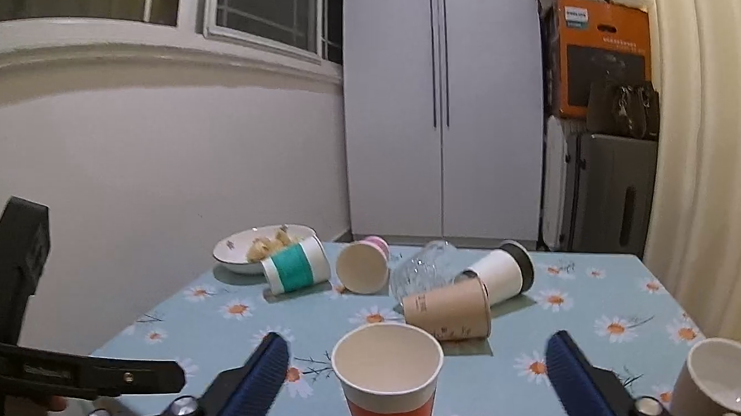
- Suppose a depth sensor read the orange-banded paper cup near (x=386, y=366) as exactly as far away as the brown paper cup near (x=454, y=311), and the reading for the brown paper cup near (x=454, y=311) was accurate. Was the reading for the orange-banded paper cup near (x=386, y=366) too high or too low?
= too high
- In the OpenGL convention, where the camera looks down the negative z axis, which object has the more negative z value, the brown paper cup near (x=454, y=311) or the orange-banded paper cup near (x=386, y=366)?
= the brown paper cup
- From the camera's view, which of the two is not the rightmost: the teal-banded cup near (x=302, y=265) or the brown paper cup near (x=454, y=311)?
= the teal-banded cup
